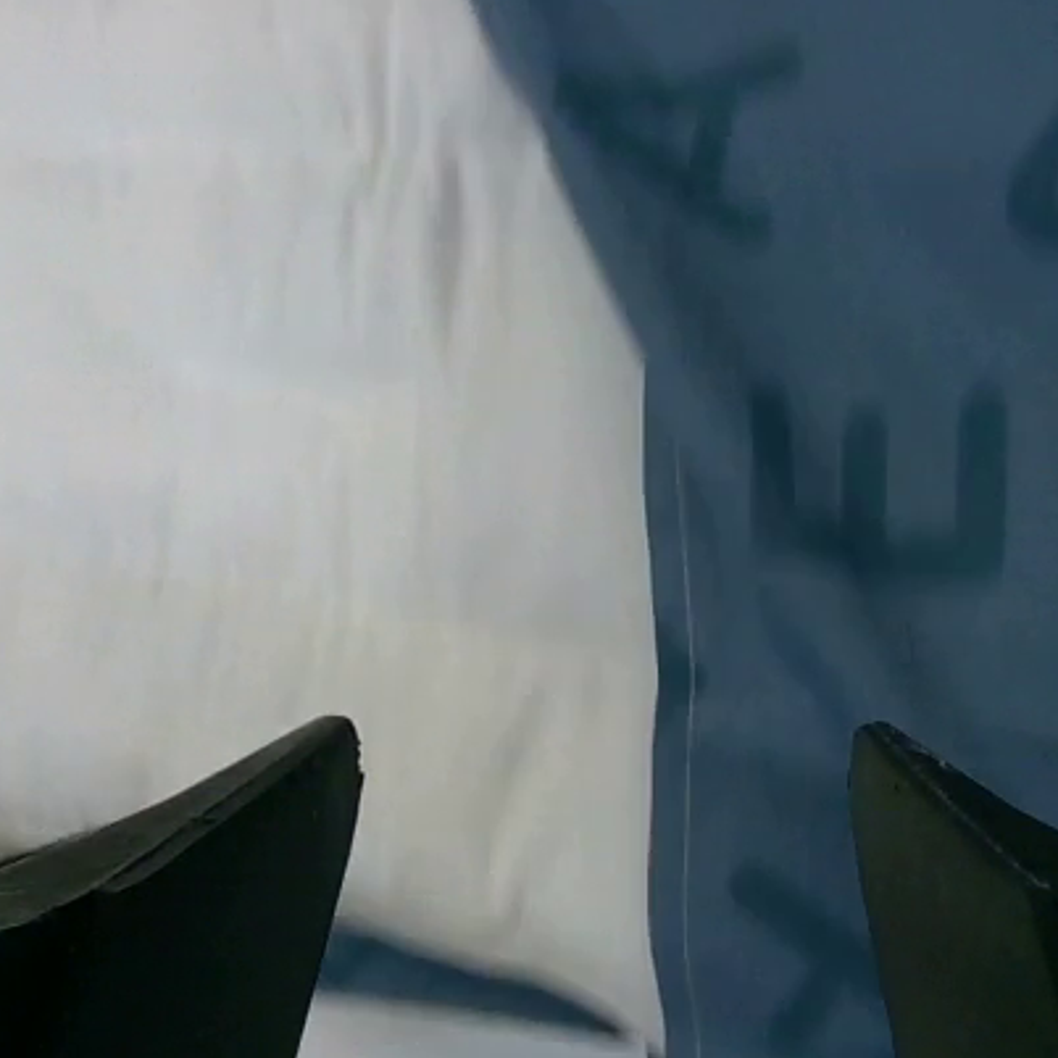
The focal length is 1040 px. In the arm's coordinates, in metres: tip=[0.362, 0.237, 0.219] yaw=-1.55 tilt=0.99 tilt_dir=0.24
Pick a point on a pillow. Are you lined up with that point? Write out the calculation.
Pillow: at (169, 438)
Where the gripper would land if lowered straight down: (782, 733)
Offset right in the picture ≈ -0.193 m
Offset up in the picture ≈ 0.093 m
Picture right, in the arm's axes = (cos(yaw), sin(yaw)) = (cos(-1.55), sin(-1.55)) = (0.021, -1.000)
Picture up, in the arm's axes = (-sin(yaw), cos(yaw)) = (1.000, 0.021)
Move = offset right × picture right + offset up × picture up = -0.193 × (0.021, -1.000) + 0.093 × (1.000, 0.021) = (0.089, 0.195) m
Target = tip + move = (0.362, 0.237) + (0.089, 0.195) = (0.451, 0.432) m
Distance to move = √(0.089² + 0.195²) = 0.214 m
Lined up (within 0.02 m)? 0.214 ≥ 0.02, so no
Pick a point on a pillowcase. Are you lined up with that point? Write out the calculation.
Pillowcase: at (1014, 517)
Where the gripper would land if lowered straight down: (782, 733)
Offset right in the picture ≈ 0.059 m
Offset up in the picture ≈ 0.055 m
Picture right, in the arm's axes = (cos(yaw), sin(yaw)) = (cos(-1.55), sin(-1.55)) = (0.021, -1.000)
Picture up, in the arm's axes = (-sin(yaw), cos(yaw)) = (1.000, 0.021)
Move = offset right × picture right + offset up × picture up = 0.059 × (0.021, -1.000) + 0.055 × (1.000, 0.021) = (0.056, -0.058) m
Target = tip + move = (0.362, 0.237) + (0.056, -0.058) = (0.418, 0.179) m
Distance to move = √(0.056² + (-0.058)²) = 0.081 m
Lined up (within 0.02 m)? 0.081 ≥ 0.02, so no
